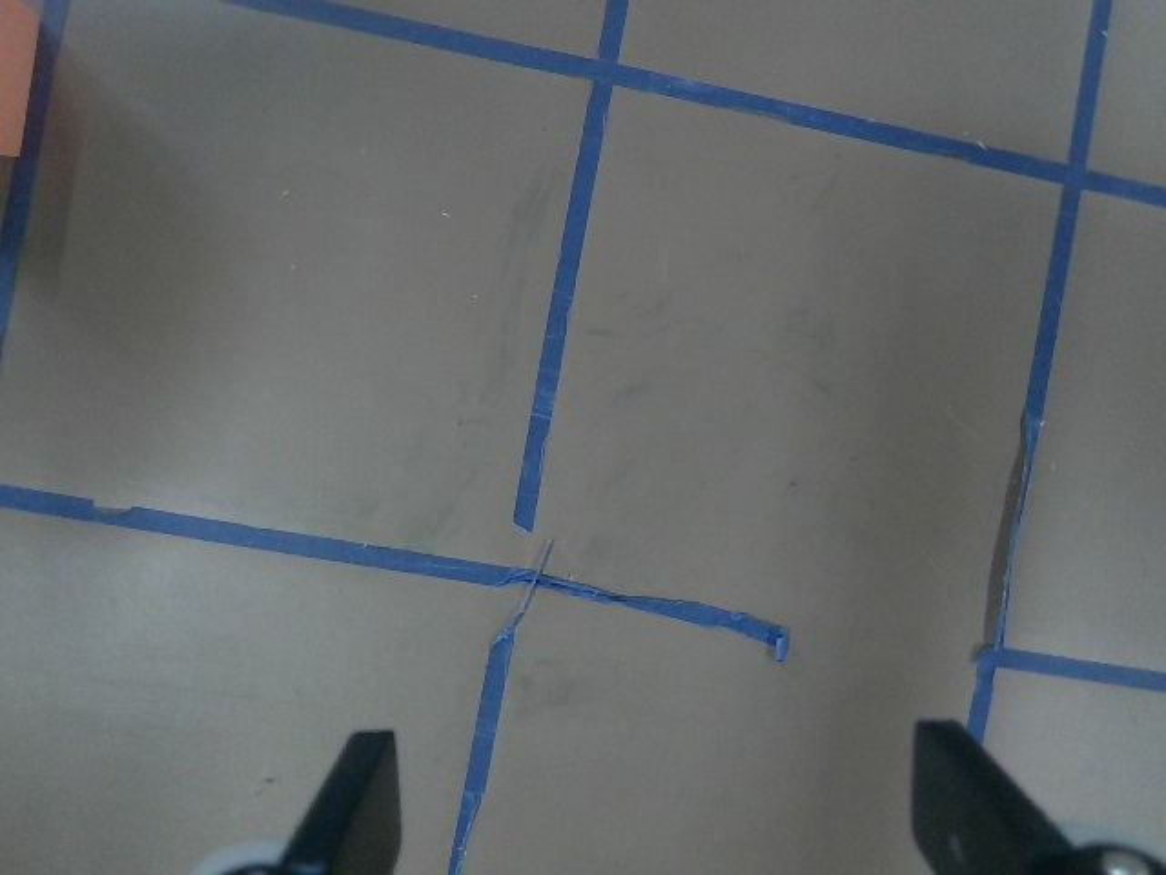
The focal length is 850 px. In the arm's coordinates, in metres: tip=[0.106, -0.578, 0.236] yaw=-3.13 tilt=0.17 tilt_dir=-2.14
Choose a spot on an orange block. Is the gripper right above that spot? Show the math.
Orange block: at (13, 37)
Where the gripper would land: (566, 578)
Error right in the image ≈ -0.232 m
Error up in the image ≈ 0.239 m
Image right, in the arm's axes = (cos(yaw), sin(yaw)) = (cos(-3.13), sin(-3.13)) = (-1.000, -0.012)
Image up, in the arm's axes = (-sin(yaw), cos(yaw)) = (0.012, -1.000)
Move = error right × image right + error up × image up = -0.232 × (-1.000, -0.012) + 0.239 × (0.012, -1.000) = (0.235, -0.236) m
New position = tip + move = (0.106, -0.578) + (0.235, -0.236) = (0.341, -0.814) m
Distance to move = √(0.235² + (-0.236)²) = 0.333 m
Lined up (within 0.02 m)? 0.333 ≥ 0.02, so no
